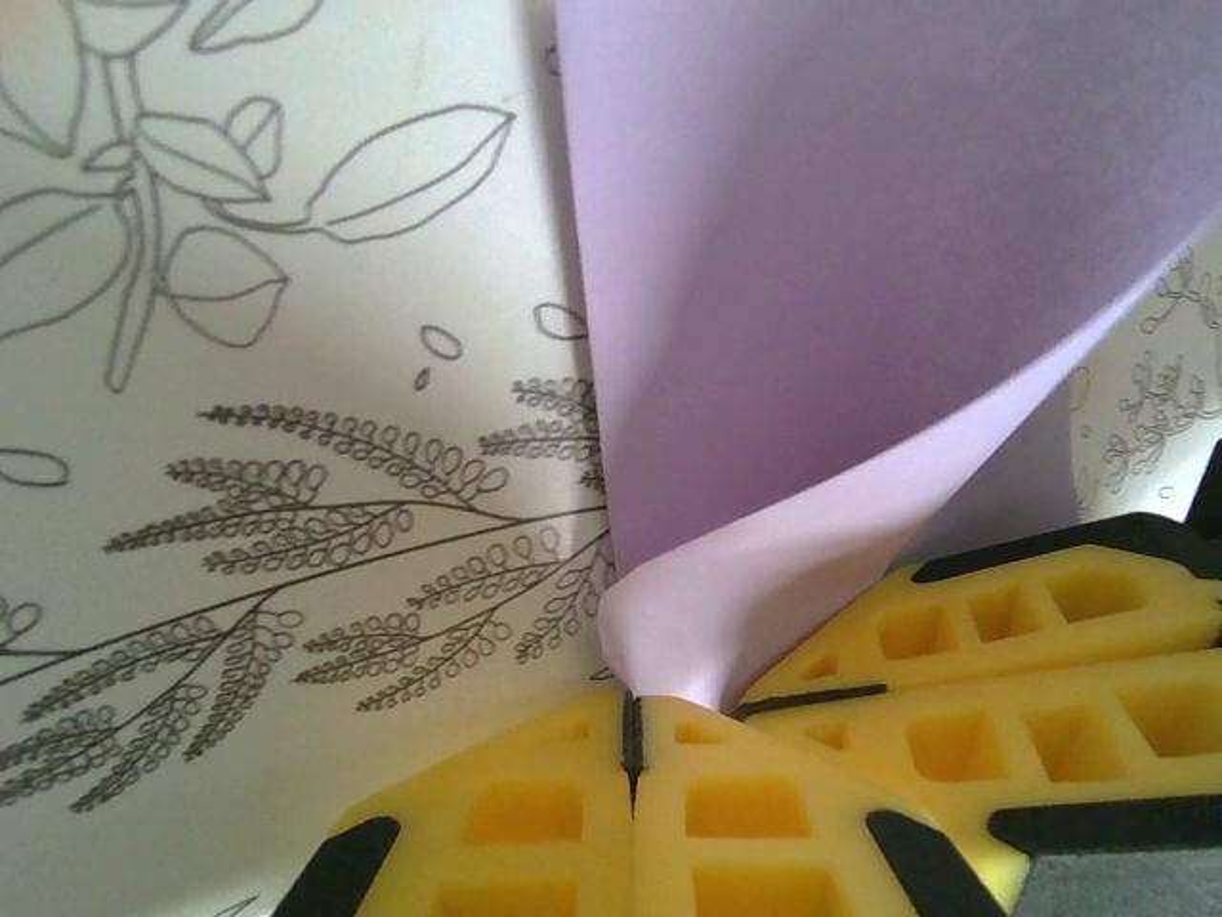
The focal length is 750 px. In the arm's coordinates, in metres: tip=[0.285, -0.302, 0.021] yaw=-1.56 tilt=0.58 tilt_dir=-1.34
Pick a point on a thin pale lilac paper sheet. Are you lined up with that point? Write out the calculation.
Thin pale lilac paper sheet: at (841, 287)
Spot straight below the gripper: (607, 707)
Offset right in the picture ≈ 0.025 m
Offset up in the picture ≈ 0.054 m
Picture right, in the arm's axes = (cos(yaw), sin(yaw)) = (cos(-1.56), sin(-1.56)) = (0.011, -1.000)
Picture up, in the arm's axes = (-sin(yaw), cos(yaw)) = (1.000, 0.011)
Move = offset right · picture right + offset up · picture up = 0.025 · (0.011, -1.000) + 0.054 · (1.000, 0.011) = (0.054, -0.024) m
Goal = tip + move = (0.285, -0.302) + (0.054, -0.024) = (0.339, -0.326) m
Distance to move = √(0.054² + (-0.024)²) = 0.059 m
Lined up (within 0.02 m)? 0.059 ≥ 0.02, so no
